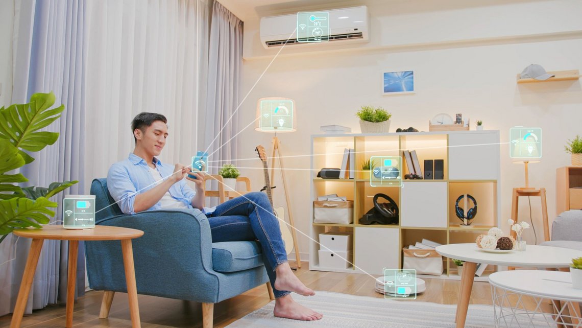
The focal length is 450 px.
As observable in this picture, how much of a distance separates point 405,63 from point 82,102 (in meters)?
2.76

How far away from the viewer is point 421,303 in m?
2.62

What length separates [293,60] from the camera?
449cm

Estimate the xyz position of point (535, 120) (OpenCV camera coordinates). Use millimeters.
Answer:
(2040, -364, 3773)

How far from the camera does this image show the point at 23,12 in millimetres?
2332

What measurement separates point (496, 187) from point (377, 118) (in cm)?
108

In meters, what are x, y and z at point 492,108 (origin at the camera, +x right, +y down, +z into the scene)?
(1.73, -0.48, 3.88)

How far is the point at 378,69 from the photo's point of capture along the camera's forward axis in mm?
4211

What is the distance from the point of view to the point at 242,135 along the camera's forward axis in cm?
460

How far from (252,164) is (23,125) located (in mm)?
2847

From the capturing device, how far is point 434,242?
3.71 meters

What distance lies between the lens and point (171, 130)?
362 centimetres

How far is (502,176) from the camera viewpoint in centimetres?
383

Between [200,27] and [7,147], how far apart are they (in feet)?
8.83

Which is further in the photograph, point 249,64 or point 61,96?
point 249,64

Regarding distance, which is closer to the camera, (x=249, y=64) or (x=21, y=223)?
(x=21, y=223)

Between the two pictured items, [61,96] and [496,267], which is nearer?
[61,96]

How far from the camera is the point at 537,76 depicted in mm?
3672

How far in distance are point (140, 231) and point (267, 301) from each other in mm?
1139

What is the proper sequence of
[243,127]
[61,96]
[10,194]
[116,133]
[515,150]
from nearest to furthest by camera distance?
[10,194]
[61,96]
[116,133]
[515,150]
[243,127]

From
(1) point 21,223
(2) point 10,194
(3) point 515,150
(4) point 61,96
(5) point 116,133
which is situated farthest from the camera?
(3) point 515,150

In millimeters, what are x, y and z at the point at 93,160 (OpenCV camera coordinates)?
(-1247, -21, 2850)

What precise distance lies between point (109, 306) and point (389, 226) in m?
2.21
